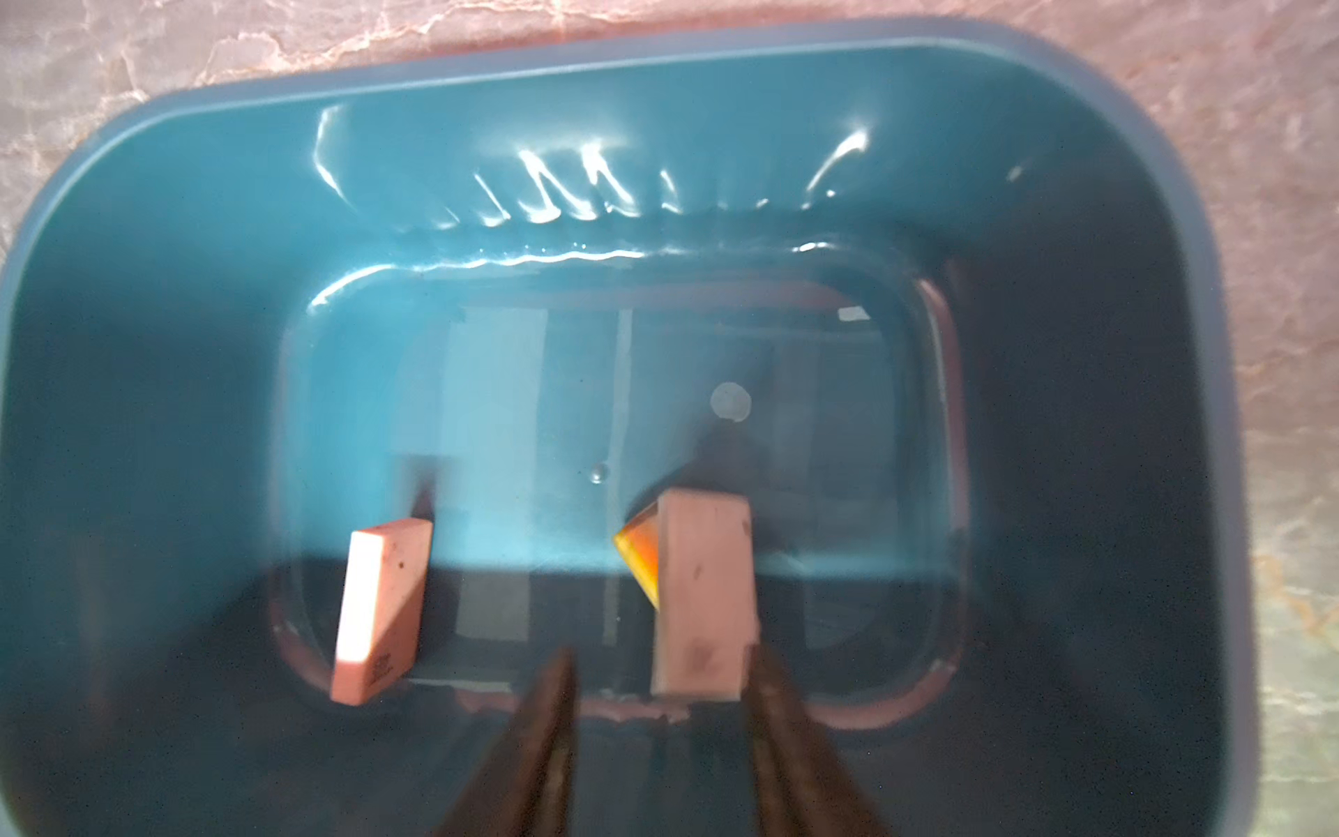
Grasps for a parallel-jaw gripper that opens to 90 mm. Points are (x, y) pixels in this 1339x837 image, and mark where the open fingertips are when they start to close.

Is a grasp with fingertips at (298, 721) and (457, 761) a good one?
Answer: No

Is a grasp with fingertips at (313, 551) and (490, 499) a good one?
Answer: Yes

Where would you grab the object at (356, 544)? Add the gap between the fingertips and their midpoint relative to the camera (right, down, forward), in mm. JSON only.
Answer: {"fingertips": [[340, 580], [467, 579]], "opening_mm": 43, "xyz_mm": [-82, 50, 149]}

